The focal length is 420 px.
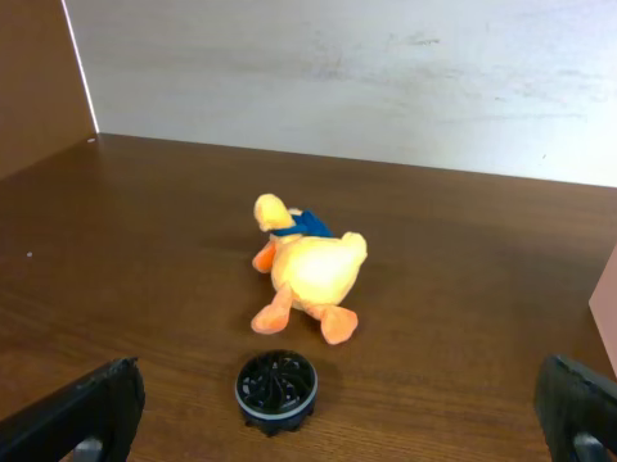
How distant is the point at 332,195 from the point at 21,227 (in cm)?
34.8

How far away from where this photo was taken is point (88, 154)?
644mm

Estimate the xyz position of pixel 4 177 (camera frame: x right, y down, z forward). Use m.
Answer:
(-0.402, -0.071, 0.583)

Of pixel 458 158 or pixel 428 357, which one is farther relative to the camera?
pixel 458 158

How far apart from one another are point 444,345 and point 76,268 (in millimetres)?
342

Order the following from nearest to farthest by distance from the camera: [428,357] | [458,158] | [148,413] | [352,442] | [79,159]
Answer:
[352,442] < [148,413] < [428,357] < [458,158] < [79,159]

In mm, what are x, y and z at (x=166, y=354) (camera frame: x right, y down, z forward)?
(-105, 92, 319)

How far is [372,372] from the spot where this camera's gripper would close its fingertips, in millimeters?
218

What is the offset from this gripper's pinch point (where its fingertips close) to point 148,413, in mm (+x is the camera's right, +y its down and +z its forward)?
(-110, 85, 182)

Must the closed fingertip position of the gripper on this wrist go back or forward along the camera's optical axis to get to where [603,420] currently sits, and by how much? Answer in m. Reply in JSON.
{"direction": "back", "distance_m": 0.027}

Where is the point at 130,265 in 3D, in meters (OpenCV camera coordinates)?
(-0.169, 0.033, 0.413)

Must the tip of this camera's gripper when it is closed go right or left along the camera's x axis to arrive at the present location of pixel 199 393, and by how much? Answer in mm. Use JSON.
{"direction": "left", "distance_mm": 80}

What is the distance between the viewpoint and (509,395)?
27.7 cm

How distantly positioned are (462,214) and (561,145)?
0.621ft

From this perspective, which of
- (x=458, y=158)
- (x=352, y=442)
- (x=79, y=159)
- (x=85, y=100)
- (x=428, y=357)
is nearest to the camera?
(x=352, y=442)

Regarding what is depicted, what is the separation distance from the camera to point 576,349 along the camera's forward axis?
30.8 centimetres

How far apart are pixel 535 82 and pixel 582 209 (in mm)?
171

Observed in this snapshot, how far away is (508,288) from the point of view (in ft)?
1.219

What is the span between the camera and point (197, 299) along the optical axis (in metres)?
0.370

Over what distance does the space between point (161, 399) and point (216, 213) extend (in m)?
0.246

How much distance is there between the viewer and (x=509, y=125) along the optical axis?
53.6 cm

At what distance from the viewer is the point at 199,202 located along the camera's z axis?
518 mm

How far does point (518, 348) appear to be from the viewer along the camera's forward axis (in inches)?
12.27

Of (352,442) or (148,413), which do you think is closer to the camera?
(352,442)

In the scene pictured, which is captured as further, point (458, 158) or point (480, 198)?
point (458, 158)

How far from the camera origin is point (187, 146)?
0.667 m

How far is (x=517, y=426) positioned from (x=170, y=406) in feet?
0.746
